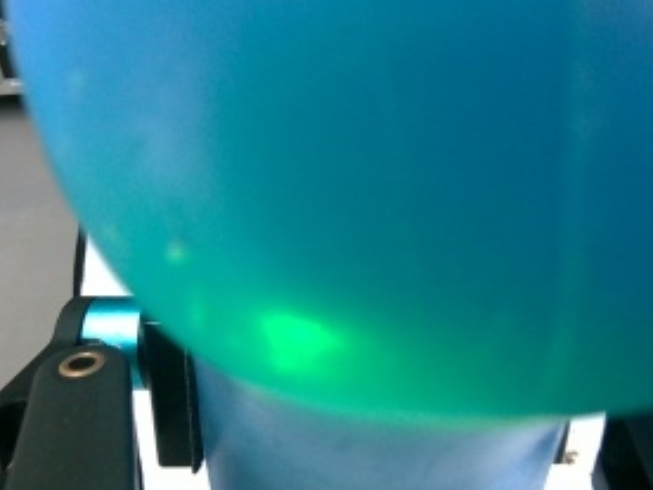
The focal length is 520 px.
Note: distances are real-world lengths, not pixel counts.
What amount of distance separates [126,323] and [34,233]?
1.49 m

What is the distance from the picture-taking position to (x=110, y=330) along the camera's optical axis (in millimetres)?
88

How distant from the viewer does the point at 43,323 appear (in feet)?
3.71

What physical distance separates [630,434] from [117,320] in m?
0.08

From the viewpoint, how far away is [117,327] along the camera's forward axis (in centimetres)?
8.9

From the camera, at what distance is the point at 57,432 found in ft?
0.20

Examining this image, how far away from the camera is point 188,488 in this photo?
23.7 centimetres

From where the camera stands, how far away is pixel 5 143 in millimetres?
1719

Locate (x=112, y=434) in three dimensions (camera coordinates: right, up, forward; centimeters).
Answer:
(-2.6, -2.3, 6.1)

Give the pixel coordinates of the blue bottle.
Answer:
(403, 192)

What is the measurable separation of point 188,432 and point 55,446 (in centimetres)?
3.6

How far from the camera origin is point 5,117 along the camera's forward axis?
185.5cm

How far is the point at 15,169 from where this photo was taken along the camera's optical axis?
159.5cm

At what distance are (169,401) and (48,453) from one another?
0.03 meters

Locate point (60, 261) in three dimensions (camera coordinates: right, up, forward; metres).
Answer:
(-0.690, -0.043, 1.282)
